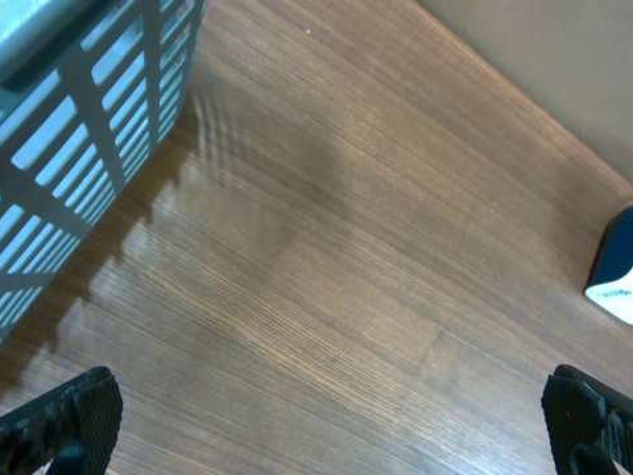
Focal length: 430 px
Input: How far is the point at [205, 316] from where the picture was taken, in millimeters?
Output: 343 mm
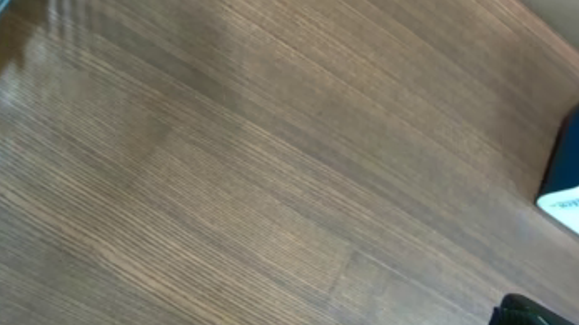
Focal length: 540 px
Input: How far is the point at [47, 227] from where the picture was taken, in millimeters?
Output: 324 mm
